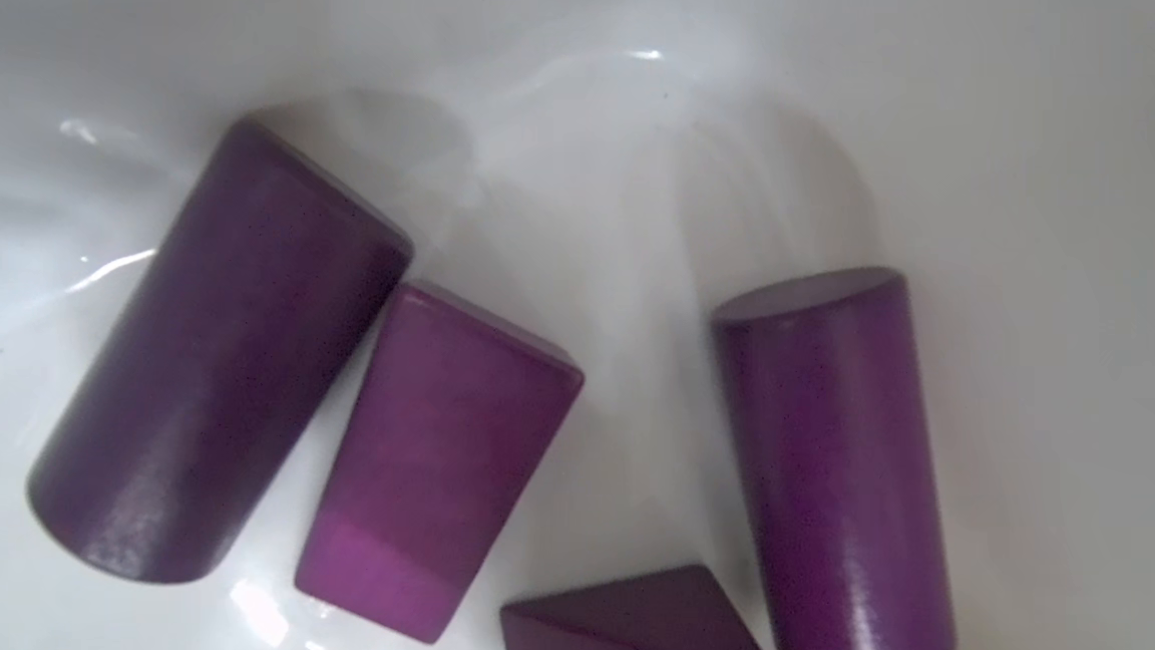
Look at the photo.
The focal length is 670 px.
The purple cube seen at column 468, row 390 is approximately 3 cm in width.
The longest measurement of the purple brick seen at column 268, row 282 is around 6 cm.
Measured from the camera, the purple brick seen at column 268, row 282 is 9 cm away.
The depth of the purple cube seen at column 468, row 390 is 10 cm.
